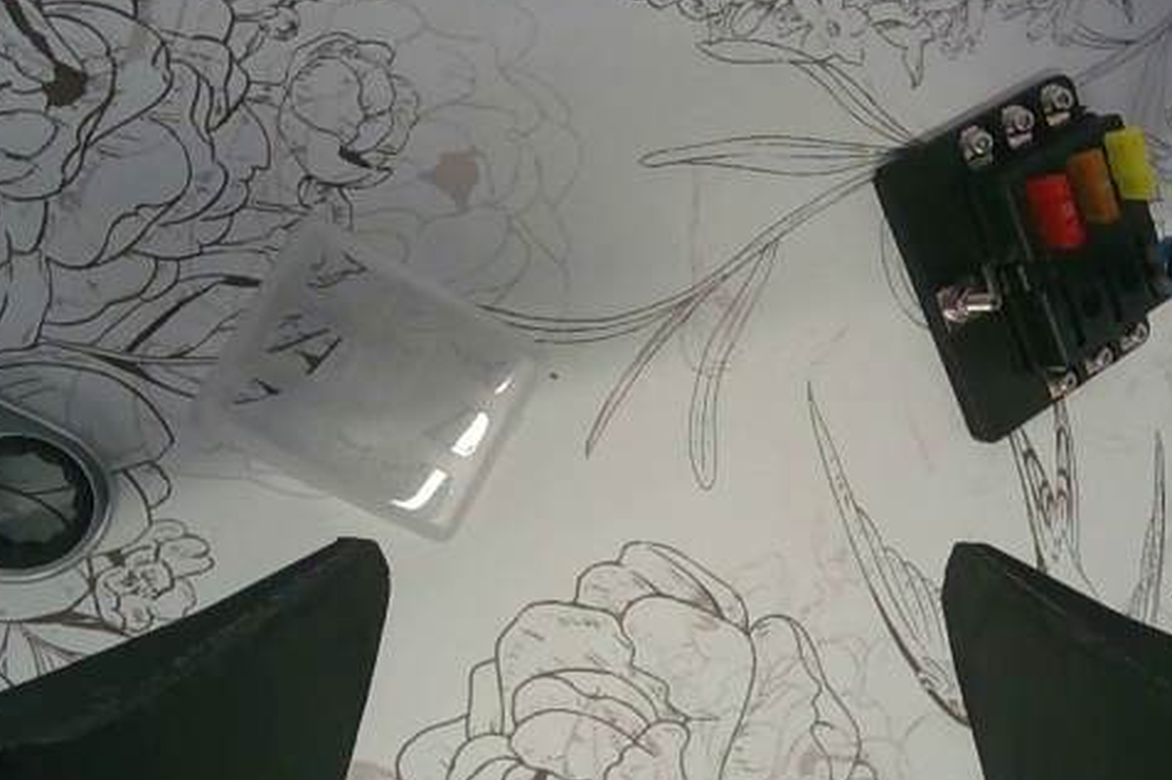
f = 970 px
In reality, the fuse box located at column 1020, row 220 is 2.8 inches wide.
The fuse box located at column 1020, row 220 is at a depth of 10.0 inches.
